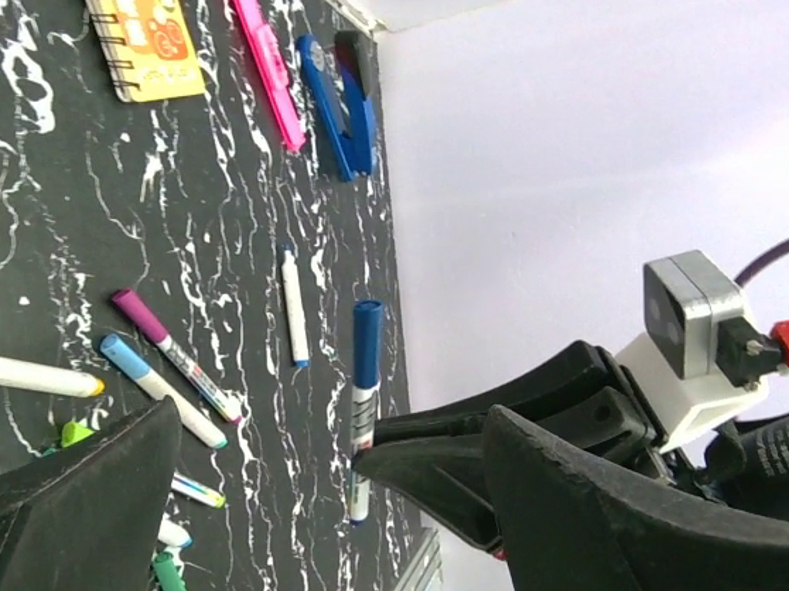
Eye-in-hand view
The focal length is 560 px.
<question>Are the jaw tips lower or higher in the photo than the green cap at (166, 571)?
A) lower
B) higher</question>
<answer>B)</answer>
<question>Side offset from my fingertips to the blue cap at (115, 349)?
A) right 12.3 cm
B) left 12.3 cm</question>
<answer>B)</answer>
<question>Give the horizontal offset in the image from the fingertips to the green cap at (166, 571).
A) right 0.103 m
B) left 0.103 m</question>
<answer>B)</answer>
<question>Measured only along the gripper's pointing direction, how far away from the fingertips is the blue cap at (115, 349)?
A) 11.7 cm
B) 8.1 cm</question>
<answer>A)</answer>
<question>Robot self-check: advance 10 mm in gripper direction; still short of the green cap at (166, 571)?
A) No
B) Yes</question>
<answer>B)</answer>
